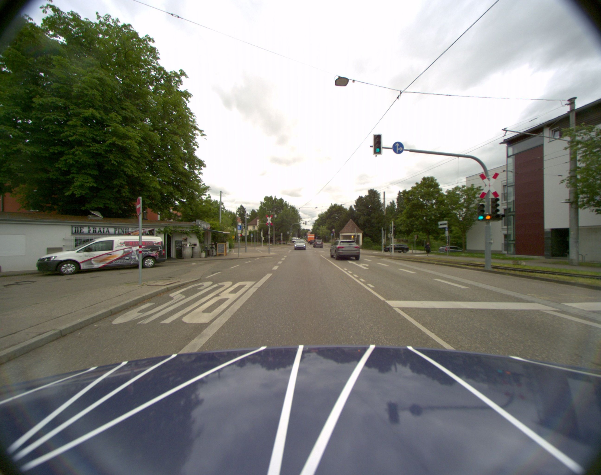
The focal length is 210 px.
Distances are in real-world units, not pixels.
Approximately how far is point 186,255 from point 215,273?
23.9ft

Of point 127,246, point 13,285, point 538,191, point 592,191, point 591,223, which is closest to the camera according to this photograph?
point 13,285

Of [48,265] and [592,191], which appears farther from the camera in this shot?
[592,191]

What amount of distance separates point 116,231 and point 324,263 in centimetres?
1332

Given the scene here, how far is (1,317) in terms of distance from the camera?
4734 millimetres

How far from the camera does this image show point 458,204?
24245 millimetres

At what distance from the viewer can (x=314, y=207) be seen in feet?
119

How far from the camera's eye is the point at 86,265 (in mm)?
9849

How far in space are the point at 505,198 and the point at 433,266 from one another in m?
18.0

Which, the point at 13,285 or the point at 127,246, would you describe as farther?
the point at 127,246

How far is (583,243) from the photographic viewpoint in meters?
15.1

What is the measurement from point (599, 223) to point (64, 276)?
31262mm

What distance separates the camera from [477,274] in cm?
984

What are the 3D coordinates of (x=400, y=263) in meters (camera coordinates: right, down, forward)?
(6.97, 1.69, 14.95)

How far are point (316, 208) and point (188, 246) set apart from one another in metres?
23.2

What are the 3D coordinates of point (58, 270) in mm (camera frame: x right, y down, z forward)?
(-10623, 1333, 9203)

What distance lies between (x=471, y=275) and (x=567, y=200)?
47.6 feet

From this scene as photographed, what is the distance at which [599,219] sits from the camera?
14.4 meters

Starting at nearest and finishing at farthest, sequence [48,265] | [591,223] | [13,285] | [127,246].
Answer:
[13,285]
[48,265]
[127,246]
[591,223]

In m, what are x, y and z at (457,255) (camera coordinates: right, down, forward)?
(16.98, 1.76, 23.05)

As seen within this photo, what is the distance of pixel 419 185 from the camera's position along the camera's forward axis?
29108 millimetres

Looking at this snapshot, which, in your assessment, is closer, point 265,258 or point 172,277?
point 172,277

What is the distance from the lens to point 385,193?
43.4 m
